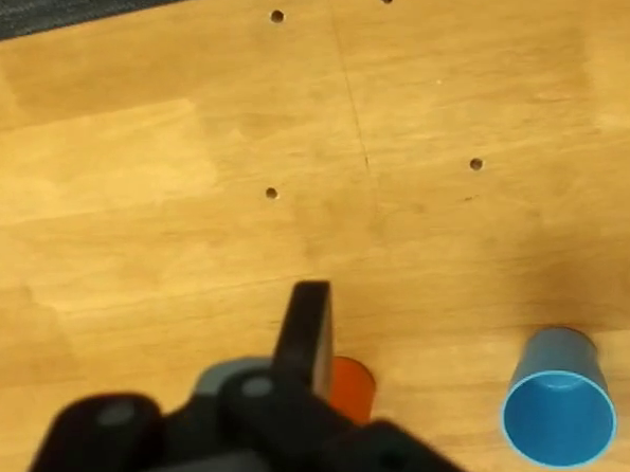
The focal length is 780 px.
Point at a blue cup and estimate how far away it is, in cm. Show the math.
Location: (560, 413)
Endpoints: (540, 466), (589, 337)
Size in the image = √((589 - 540)² + (466 - 337)²) = 138 px
Actual size ≈ 10.1 cm
Distance from the camera = focal length · actual size / size in the image = 780 · 10.1 / 138 = 57.1 cm
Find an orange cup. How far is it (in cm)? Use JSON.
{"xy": [352, 388], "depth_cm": 59.6}
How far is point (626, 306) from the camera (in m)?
0.574
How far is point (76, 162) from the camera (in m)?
0.622
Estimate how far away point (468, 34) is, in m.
0.527
